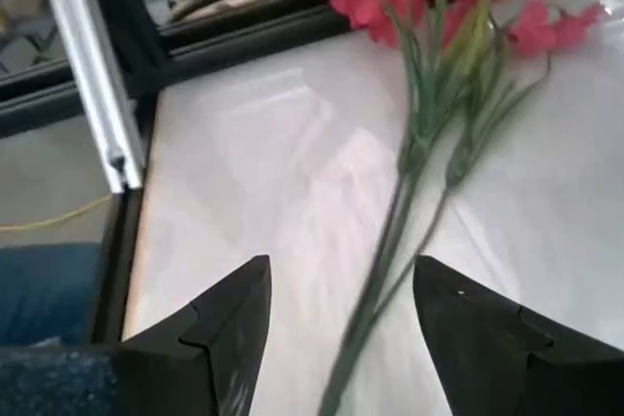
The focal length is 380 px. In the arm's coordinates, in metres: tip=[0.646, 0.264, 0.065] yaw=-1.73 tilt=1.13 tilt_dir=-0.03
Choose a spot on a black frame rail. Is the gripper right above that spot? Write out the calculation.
Black frame rail: at (50, 106)
Where the gripper would land: (368, 338)
Gap right in the image ≈ -0.238 m
Gap up in the image ≈ 0.210 m
Image right, in the arm's axes = (cos(yaw), sin(yaw)) = (cos(-1.73), sin(-1.73)) = (-0.159, -0.987)
Image up, in the arm's axes = (-sin(yaw), cos(yaw)) = (0.987, -0.159)
Move = gap right × image right + gap up × image up = -0.238 × (-0.159, -0.987) + 0.210 × (0.987, -0.159) = (0.245, 0.202) m
New position = tip + move = (0.646, 0.264) + (0.245, 0.202) = (0.891, 0.466) m
Distance to move = √(0.245² + 0.202²) = 0.318 m
Lined up (within 0.02 m)? 0.318 ≥ 0.02, so no
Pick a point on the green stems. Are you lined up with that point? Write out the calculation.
Green stems: at (379, 272)
Where the gripper would land: (368, 338)
Gap right in the image ≈ 0.008 m
Gap up in the image ≈ 0.028 m
Image right, in the arm's axes = (cos(yaw), sin(yaw)) = (cos(-1.73), sin(-1.73)) = (-0.159, -0.987)
Image up, in the arm's axes = (-sin(yaw), cos(yaw)) = (0.987, -0.159)
Move = gap right × image right + gap up × image up = 0.008 × (-0.159, -0.987) + 0.028 × (0.987, -0.159) = (0.026, -0.012) m
New position = tip + move = (0.646, 0.264) + (0.026, -0.012) = (0.672, 0.252) m
Distance to move = √(0.026² + (-0.012)²) = 0.029 m
Lined up (within 0.02 m)? 0.029 ≥ 0.02, so no
